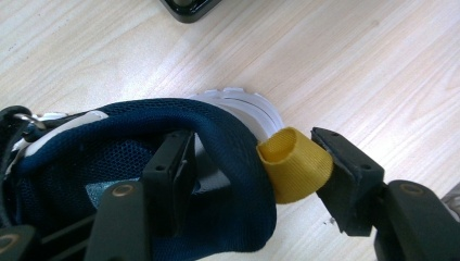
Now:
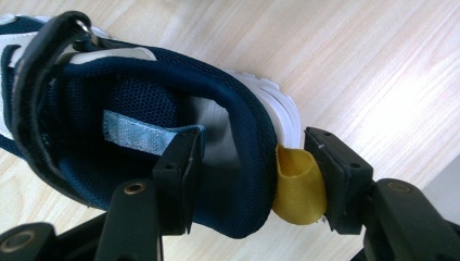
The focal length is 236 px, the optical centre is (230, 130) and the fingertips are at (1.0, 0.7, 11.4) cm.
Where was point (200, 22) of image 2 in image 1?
[206, 48]
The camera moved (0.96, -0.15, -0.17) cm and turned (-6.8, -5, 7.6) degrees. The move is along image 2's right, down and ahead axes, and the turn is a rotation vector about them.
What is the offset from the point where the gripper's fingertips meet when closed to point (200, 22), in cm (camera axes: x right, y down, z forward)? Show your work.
Match in image 1: (206, 48)
Lens distortion: small
Corrected for the turn = (206, 48) rotated by (6.8, 5, -7.6) degrees = (213, 19)
Disparity in x = 213 − 200 = 13 px
Pixels from centre = 213 − 230 = -17 px
Depth = (focal length × move right − pixels from centre × move ahead) ÷ disparity = (236 × 0.96 − (-17) × (-0.17)) ÷ 13 = (226.56 − 2.89) ÷ 13 = 223.67 ÷ 13 = 17.2 cm
Right of the camera = (x − centre x) × depth ÷ focal length = (200 − 230) × 17.2 ÷ 236 = -2.2 cm
Down from the camera = (y − centre y) × depth ÷ focal length = (22 − 130) × 17.2 ÷ 236 = -7.9 cm
Offset = (right, down, depth) − fingertips = (-2.2, -7.9, 17.2) − (1.0, 0.7, 11.4) = (-3.2, -8.6, 5.8) cm
Is that point where the fingertips would close? no
